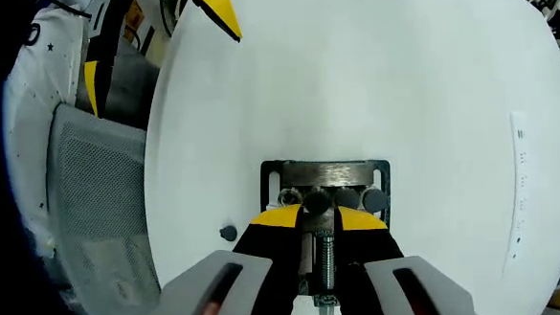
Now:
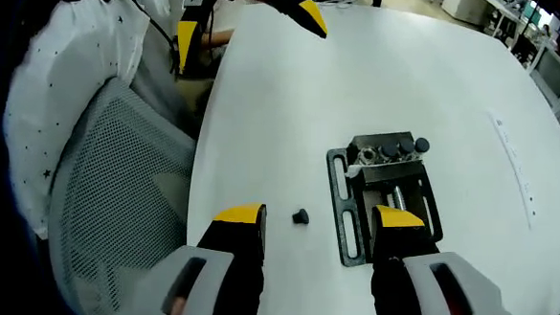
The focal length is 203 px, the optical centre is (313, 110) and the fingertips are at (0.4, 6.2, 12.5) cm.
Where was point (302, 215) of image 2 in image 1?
[226, 233]
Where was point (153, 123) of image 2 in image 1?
[103, 130]
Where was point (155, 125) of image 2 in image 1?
[105, 131]
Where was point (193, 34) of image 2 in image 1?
[96, 75]
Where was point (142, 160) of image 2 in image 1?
[104, 163]
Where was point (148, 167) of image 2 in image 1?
[110, 169]
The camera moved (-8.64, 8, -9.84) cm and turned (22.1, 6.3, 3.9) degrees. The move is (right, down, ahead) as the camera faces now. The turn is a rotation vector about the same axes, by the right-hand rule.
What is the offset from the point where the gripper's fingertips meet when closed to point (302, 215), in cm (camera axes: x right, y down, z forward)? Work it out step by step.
In image 1: (226, 233)
Lens distortion: too large to triangulate
Estimated depth ≈ 20.1 cm
Right of the camera ≈ -1.2 cm
Down from the camera ≈ 11.6 cm
Offset = (right, down, depth) - fingertips = (-1.2, 11.6, 20.1) - (0.4, 6.2, 12.5) = (-1.6, 5.4, 7.6) cm
Between the fingers? no
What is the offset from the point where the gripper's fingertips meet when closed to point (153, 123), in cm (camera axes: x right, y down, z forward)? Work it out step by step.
In image 1: (103, 130)
Lens distortion: too large to triangulate
Estimated depth ≈ 19.9 cm
Right of the camera ≈ -20.4 cm
Down from the camera ≈ 1.6 cm
Offset = (right, down, depth) - fingertips = (-20.4, 1.6, 19.9) - (0.4, 6.2, 12.5) = (-20.8, -4.6, 7.4) cm
Between the fingers? no
